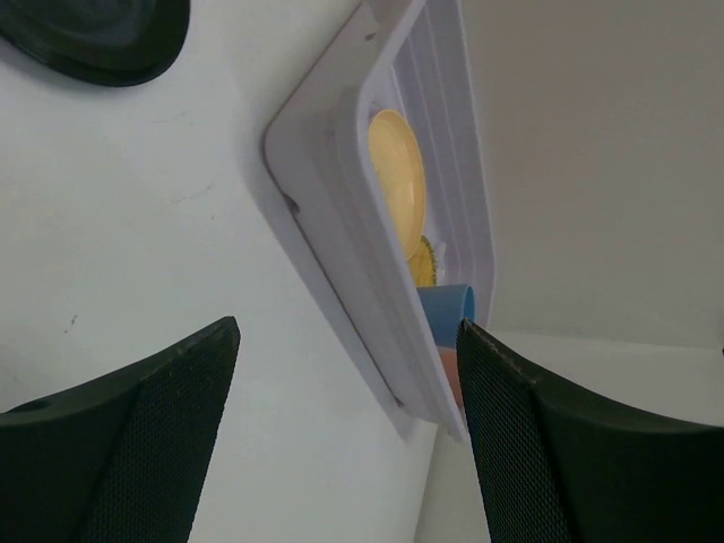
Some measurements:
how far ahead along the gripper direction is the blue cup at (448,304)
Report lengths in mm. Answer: Something like 241 mm.
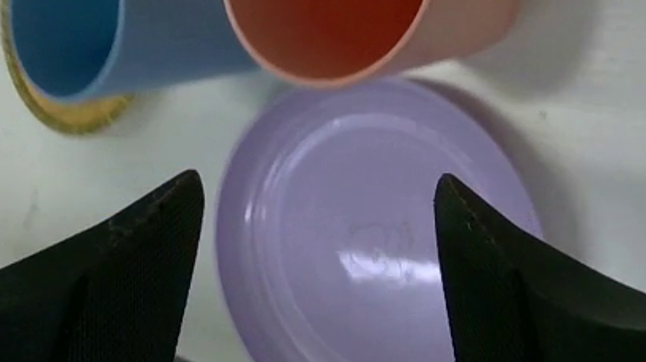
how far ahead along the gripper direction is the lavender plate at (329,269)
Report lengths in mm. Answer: Something like 80 mm.
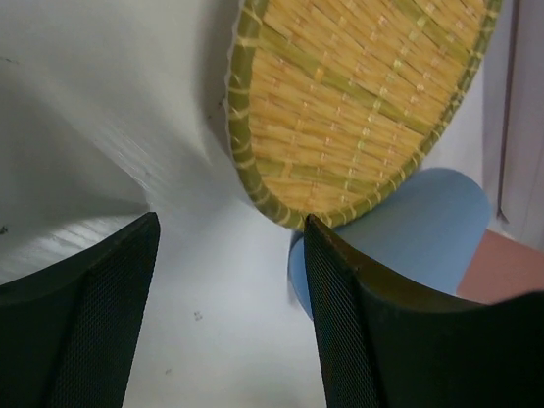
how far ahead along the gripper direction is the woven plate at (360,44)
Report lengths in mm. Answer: Something like 73 mm.
